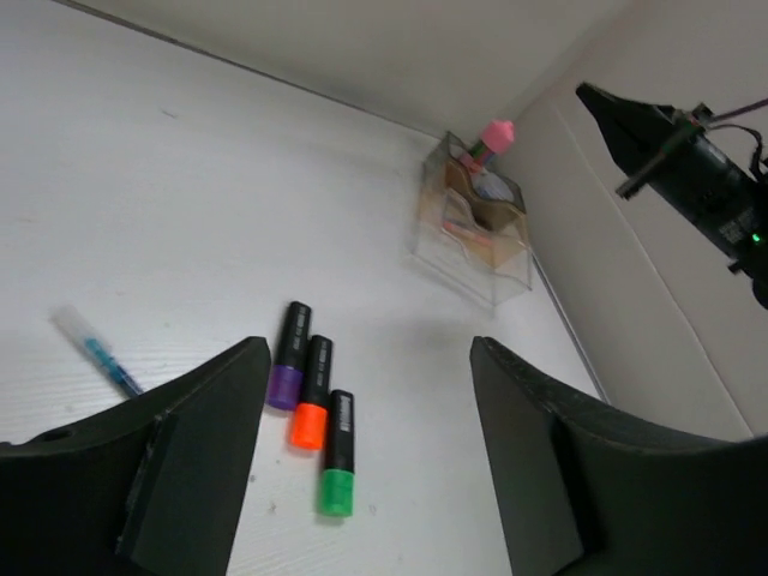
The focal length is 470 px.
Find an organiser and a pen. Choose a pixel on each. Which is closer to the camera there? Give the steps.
Organiser: pixel (471, 237), depth ≈ 69.9 cm
Pen: pixel (67, 321), depth ≈ 32.6 cm
Depths: 32.6 < 69.9
Closer: pen
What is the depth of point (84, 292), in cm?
34.2
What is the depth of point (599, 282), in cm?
79.4
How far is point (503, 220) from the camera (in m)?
0.734
